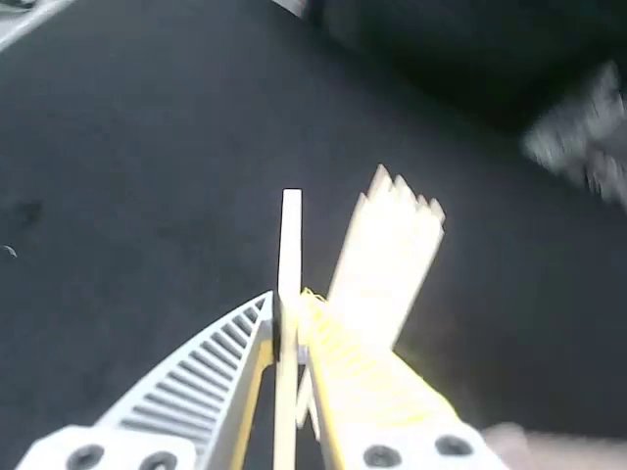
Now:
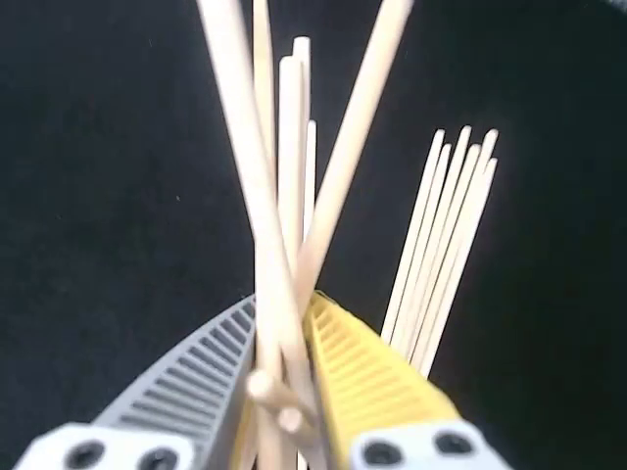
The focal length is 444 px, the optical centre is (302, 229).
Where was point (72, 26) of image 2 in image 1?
[177, 106]
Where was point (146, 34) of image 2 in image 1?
[222, 116]
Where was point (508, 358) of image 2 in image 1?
[434, 337]
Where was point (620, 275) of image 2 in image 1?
[508, 292]
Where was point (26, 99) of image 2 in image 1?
[142, 143]
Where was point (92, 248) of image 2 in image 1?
[170, 237]
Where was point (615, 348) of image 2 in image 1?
[505, 338]
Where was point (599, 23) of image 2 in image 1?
[496, 141]
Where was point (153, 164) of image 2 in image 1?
[216, 191]
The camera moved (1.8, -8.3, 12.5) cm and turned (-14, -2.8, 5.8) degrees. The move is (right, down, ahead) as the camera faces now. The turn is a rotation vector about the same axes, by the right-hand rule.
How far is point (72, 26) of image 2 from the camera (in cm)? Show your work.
In image 1: (177, 106)
Lens distortion: small
Corrected for the turn = (177, 106) rotated by (14, 2.8, -5.8) degrees = (170, -5)
Disparity in x = 170 - 72 = 98 px
Pixels from centre = 170 - 302 = -132 px
Depth = (focal length * move right - pixels from centre * move ahead) / disparity = (444 * 1.8 - (-132) * 12.5) / 98 = (799.2 - (-1650)) / 98 = 2449.2 / 98 = 25.0 cm
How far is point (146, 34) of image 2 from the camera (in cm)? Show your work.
In image 1: (222, 116)
Lens distortion: small
Corrected for the turn = (222, 116) rotated by (14, 2.8, -5.8) degrees = (220, 1)
Disparity in x = 220 - 146 = 74 px
Pixels from centre = 220 - 302 = -82 px
Depth = (focal length * move right - pixels from centre * move ahead) / disparity = (444 * 1.8 - (-82) * 12.5) / 74 = (799.2 - (-1025)) / 74 = 1824.2 / 74 = 24.7 cm
